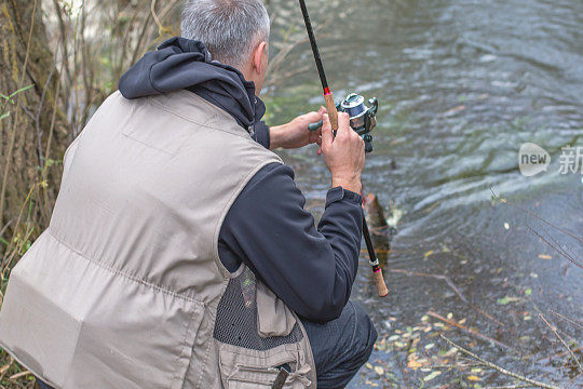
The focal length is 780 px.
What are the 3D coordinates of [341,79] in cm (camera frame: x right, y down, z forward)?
(42, -95, 637)

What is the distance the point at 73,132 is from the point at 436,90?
10.1ft

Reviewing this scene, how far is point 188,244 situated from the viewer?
6.82 feet

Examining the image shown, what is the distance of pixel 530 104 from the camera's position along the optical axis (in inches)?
220

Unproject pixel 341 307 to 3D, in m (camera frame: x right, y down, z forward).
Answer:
(0.15, 0.33, 2.30)

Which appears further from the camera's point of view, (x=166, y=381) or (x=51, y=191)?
(x=51, y=191)

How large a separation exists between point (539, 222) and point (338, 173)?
218cm

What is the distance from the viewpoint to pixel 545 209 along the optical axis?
4.43 meters

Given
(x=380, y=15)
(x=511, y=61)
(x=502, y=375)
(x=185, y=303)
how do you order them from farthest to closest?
(x=380, y=15)
(x=511, y=61)
(x=502, y=375)
(x=185, y=303)

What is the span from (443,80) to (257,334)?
4.31m

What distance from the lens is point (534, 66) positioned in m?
6.10

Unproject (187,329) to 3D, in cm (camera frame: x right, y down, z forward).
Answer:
(-28, 37, 214)

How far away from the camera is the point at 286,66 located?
6789 millimetres

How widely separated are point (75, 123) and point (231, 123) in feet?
6.52

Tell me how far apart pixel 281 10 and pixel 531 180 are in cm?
391

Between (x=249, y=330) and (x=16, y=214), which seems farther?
(x=16, y=214)

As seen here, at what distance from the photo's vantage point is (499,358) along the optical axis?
3.37 m

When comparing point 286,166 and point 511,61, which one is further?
point 511,61

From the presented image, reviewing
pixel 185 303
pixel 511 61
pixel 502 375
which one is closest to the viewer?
pixel 185 303

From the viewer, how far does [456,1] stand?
7.46 m

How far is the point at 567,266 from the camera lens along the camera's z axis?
12.8 ft

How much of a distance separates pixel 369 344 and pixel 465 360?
0.90 meters

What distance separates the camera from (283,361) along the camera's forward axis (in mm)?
2254
